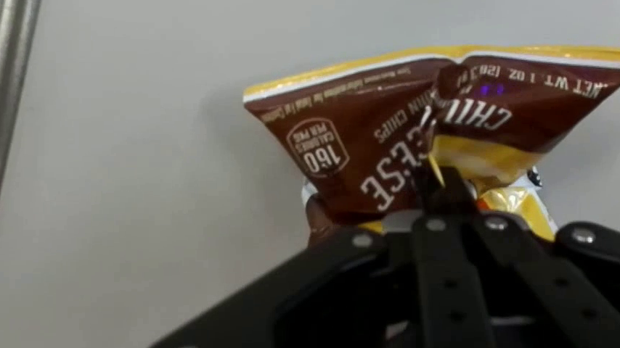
Input: Tell me the distance from the viewpoint to the spot at 591,246. A rough figure will do.
Output: 11 centimeters
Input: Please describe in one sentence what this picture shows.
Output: A black robotic gripper is positioned at a brown and yellow bag of chili cheese corn chips, against a plain grey surface.
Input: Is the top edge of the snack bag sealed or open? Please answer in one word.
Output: Sealed
Input: How much farther into the scene does the spot at 194,243 lie than the packet at 342,120? A rough figure will do.
Output: 6 centimeters
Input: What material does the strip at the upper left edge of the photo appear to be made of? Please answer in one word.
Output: Metal
